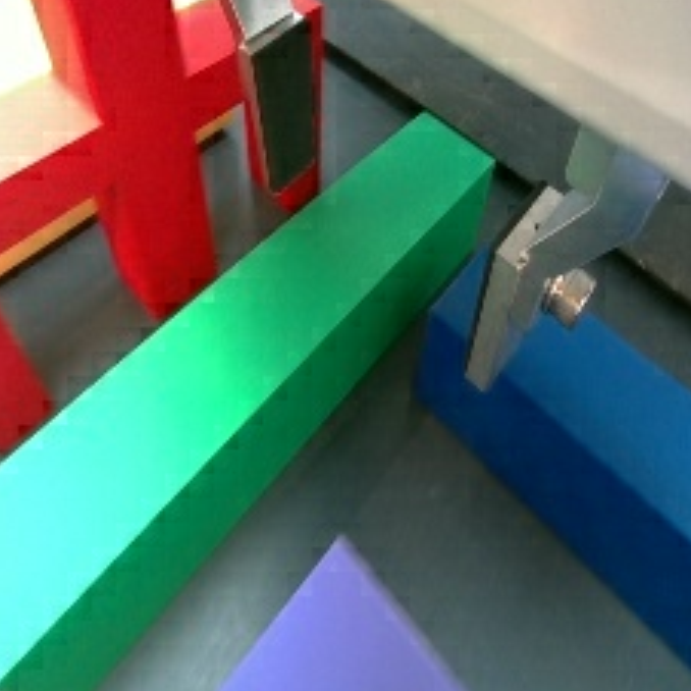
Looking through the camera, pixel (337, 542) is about 8.4 cm away.
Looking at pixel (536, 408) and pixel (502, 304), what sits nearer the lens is pixel (502, 304).
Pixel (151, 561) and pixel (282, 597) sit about 4.0 cm from each other.
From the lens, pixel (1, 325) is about 14.1 cm away.
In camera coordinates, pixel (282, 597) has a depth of 14.4 cm.
